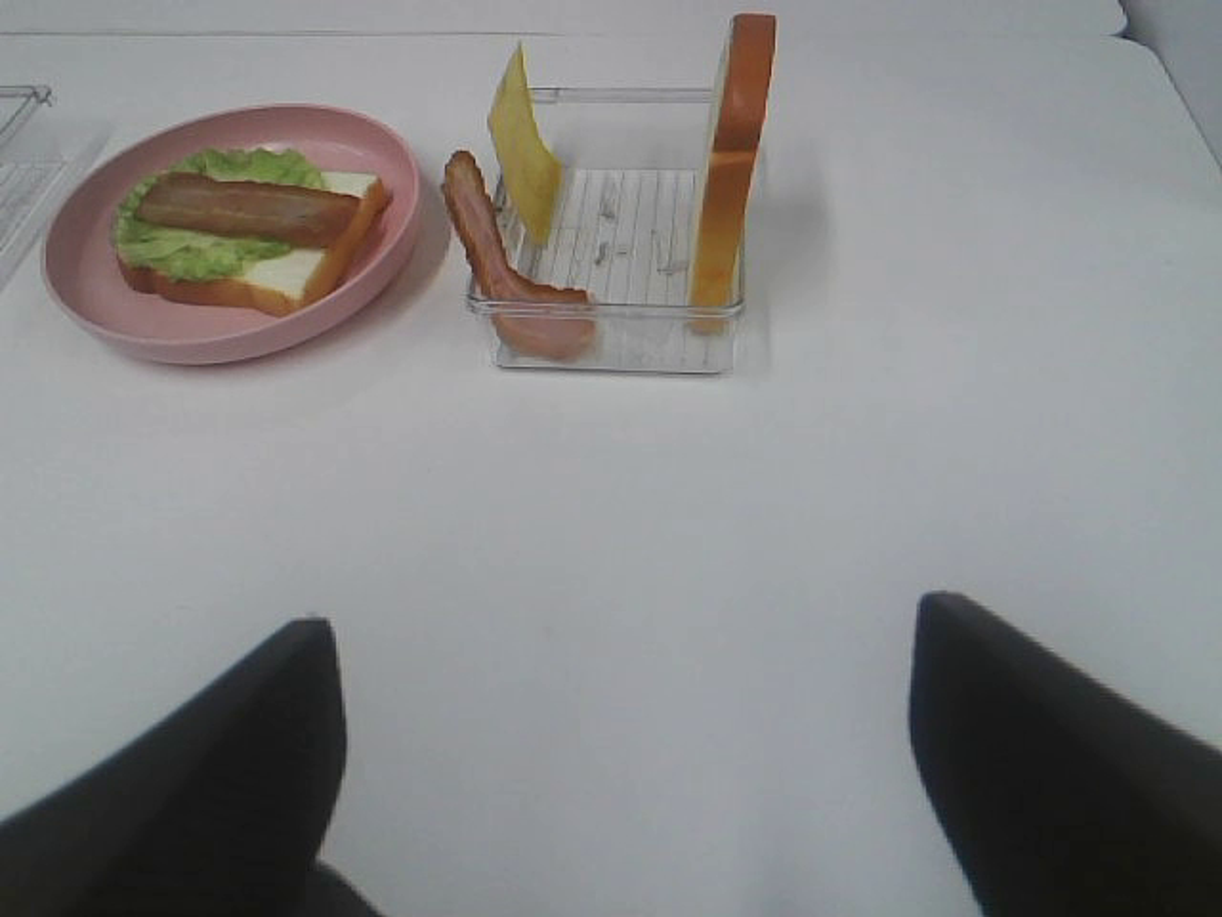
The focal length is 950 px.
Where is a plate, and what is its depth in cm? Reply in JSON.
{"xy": [149, 325], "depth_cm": 50.9}
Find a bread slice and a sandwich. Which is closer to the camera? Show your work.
Bread slice: pixel (745, 75), depth ≈ 42.0 cm
Sandwich: pixel (260, 230), depth ≈ 51.6 cm
Comparison: 42.0 < 51.6
Answer: bread slice
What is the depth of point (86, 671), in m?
0.386
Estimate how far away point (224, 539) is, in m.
0.425
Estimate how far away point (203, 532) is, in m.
0.428
